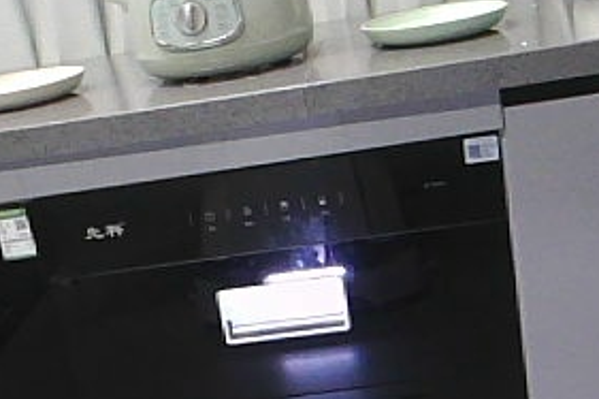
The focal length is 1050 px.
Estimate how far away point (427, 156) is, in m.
1.259
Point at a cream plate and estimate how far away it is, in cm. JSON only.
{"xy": [444, 22], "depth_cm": 132.2}
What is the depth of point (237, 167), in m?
1.276
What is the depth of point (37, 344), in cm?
137.4
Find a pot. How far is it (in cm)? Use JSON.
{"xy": [231, 18], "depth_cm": 131.3}
